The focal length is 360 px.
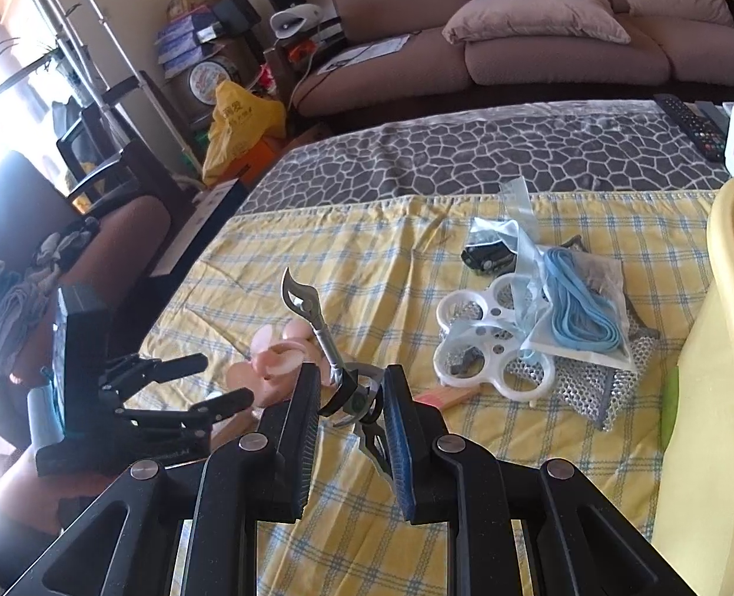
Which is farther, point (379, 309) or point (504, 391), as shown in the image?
point (379, 309)

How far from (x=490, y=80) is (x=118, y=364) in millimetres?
1060

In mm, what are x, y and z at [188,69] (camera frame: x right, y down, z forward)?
(-882, -1133, 1385)

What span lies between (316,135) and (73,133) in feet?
3.29

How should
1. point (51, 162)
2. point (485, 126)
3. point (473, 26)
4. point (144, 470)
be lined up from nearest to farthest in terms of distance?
point (144, 470), point (485, 126), point (473, 26), point (51, 162)

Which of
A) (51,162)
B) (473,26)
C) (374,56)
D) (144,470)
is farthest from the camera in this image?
(51,162)

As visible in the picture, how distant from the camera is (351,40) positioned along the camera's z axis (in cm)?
134.0

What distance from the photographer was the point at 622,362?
0.19 metres

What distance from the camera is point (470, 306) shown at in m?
0.29

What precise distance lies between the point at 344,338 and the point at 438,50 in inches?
38.41

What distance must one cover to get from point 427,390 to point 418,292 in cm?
10.1

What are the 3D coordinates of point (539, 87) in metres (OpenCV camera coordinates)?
(0.488, -0.572, 0.801)

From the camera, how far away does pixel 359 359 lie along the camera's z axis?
1.001 feet

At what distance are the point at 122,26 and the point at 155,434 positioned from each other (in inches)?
82.73

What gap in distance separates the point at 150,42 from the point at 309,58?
1050 millimetres

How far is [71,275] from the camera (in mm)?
742

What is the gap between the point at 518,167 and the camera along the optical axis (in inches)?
15.86

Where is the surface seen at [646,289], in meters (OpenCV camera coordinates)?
(0.238, -0.003, 0.242)

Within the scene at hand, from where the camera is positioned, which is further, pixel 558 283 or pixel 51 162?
pixel 51 162

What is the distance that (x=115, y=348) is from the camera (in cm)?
75.9

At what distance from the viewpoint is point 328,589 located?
0.18 m

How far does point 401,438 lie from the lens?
8.7 centimetres

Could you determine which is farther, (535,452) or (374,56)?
(374,56)
